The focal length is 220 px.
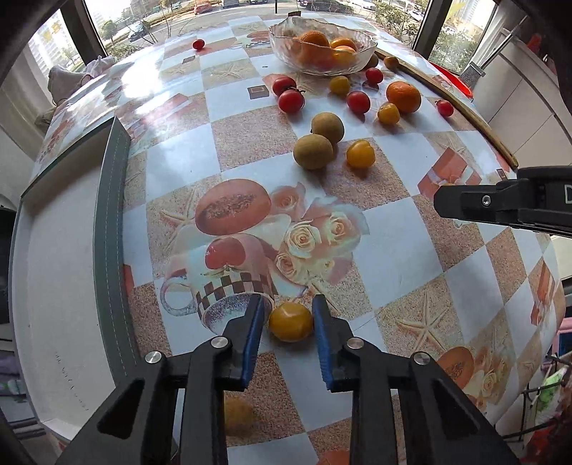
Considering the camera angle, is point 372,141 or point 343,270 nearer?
point 343,270

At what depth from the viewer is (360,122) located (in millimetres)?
174

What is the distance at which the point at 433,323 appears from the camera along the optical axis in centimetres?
12.3

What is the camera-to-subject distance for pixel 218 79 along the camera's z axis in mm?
196

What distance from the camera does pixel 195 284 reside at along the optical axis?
0.131 metres

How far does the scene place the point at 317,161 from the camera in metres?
0.142

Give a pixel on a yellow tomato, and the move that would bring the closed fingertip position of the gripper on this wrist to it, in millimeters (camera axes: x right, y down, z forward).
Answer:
[291,321], offset (2, 6, -18)

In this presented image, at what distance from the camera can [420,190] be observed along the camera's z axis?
0.503 feet

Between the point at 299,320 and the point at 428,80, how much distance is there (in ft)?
1.134

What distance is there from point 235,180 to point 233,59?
0.212m

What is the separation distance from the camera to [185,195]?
0.149 metres

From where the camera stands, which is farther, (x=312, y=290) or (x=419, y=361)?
(x=312, y=290)

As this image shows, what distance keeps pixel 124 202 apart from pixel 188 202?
6.8 cm

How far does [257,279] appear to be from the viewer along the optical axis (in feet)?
0.435

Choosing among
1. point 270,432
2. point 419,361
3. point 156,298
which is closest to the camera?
point 419,361

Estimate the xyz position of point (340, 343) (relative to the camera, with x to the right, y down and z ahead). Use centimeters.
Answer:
(2.1, 4.0, 8.1)

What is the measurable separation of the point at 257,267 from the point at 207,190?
0.069m

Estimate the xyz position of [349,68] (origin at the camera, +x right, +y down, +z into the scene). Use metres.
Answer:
(0.066, -0.191, 0.175)
